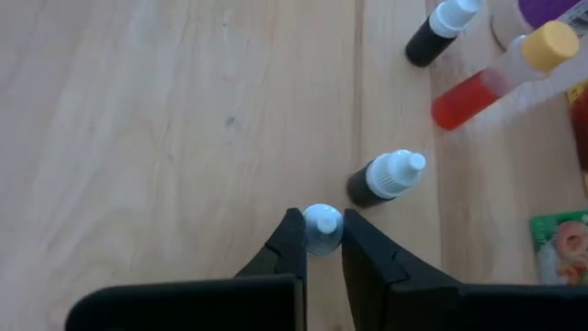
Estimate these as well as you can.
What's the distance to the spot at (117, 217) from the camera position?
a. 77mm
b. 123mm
b
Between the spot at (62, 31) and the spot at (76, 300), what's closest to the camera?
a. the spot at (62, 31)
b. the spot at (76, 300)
b
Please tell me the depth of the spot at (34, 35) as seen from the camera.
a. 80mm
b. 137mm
b
